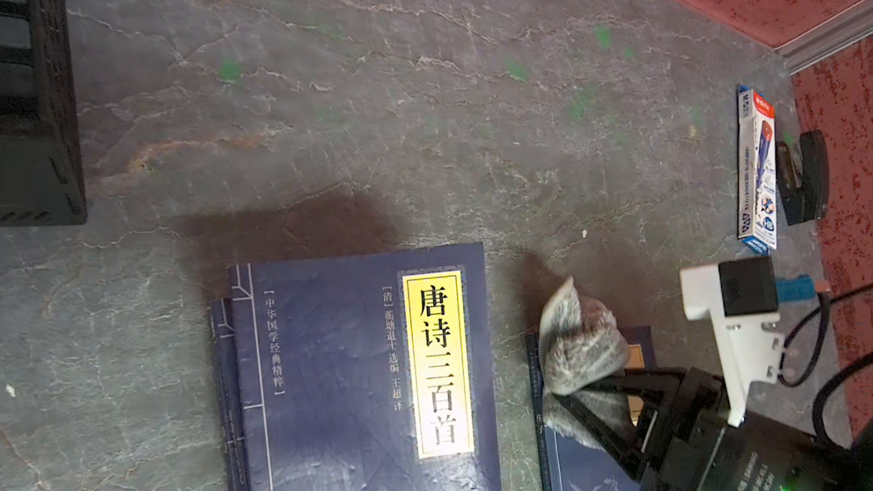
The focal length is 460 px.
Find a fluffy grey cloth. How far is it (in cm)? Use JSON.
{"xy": [583, 345], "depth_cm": 31.8}
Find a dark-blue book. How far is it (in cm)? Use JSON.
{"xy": [365, 374], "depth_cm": 23.7}
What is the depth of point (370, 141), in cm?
32.5
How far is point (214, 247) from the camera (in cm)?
26.6
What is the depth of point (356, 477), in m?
0.232
